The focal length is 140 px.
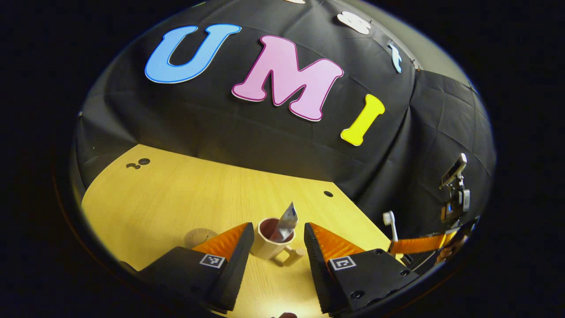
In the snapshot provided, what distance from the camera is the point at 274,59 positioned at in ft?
1.194

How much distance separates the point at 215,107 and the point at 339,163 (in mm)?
630

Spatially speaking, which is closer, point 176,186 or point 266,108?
point 176,186

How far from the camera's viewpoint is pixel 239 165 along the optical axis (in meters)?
0.586

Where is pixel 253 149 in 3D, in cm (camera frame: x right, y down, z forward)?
(-11.7, -6.1, 55.6)

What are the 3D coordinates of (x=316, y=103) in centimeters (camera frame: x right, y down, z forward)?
(13.3, -26.5, 49.8)

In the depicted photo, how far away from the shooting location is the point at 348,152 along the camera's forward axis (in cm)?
66.0

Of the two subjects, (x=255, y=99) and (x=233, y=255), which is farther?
(x=255, y=99)

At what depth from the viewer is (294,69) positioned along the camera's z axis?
0.401m

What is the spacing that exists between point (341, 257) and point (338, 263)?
16 millimetres

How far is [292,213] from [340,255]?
153mm

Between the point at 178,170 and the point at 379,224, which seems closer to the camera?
the point at 178,170

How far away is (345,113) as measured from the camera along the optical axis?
1.804ft

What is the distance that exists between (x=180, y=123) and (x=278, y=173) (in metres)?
0.492

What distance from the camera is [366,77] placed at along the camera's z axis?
1.506 ft

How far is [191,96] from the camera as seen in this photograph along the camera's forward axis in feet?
1.183

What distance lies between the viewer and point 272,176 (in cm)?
62.1
